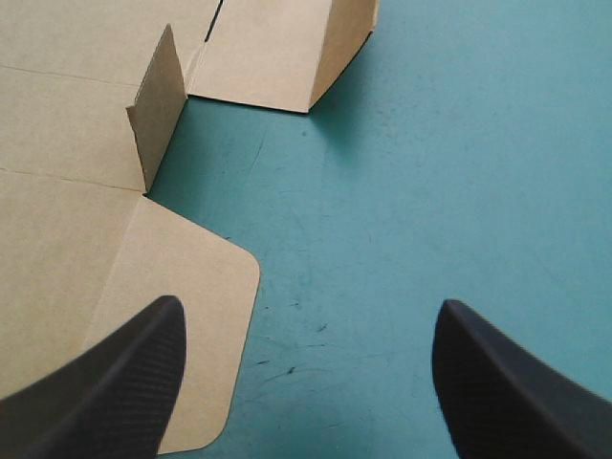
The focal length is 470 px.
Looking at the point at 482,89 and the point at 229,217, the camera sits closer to the point at 229,217.
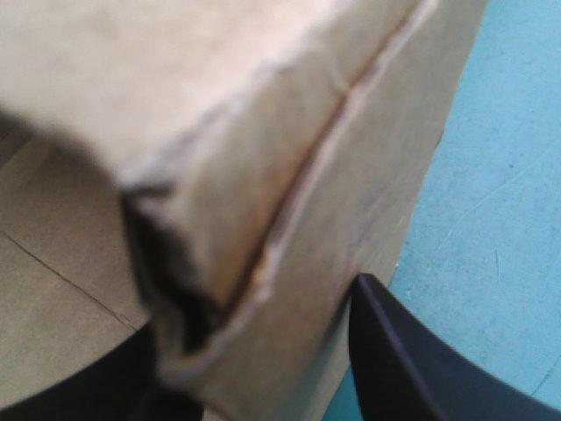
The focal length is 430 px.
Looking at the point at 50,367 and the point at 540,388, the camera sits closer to the point at 540,388.
